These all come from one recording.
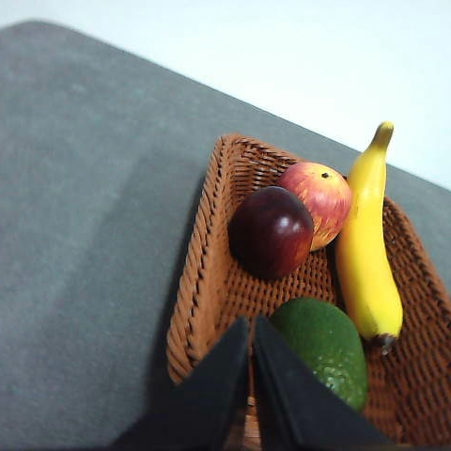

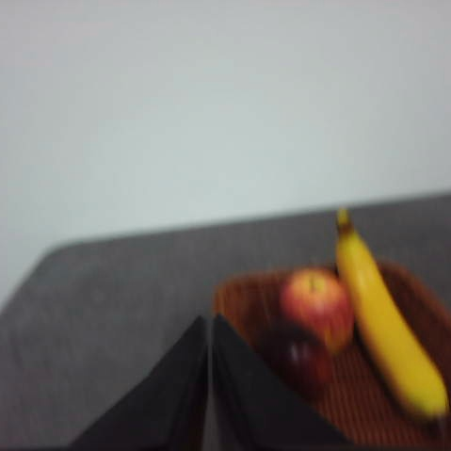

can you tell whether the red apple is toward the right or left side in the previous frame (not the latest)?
Right.
